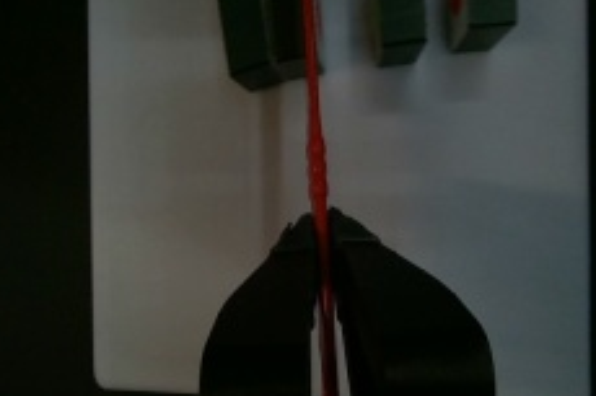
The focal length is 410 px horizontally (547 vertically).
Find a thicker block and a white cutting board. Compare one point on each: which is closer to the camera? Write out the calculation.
Thicker block: at (400, 27), depth ≈ 17.6 cm
White cutting board: at (472, 169), depth ≈ 21.2 cm
Depths: 17.6 < 21.2
Closer to the camera: thicker block
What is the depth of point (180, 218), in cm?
23.3
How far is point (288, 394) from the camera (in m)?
0.071
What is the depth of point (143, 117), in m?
0.236
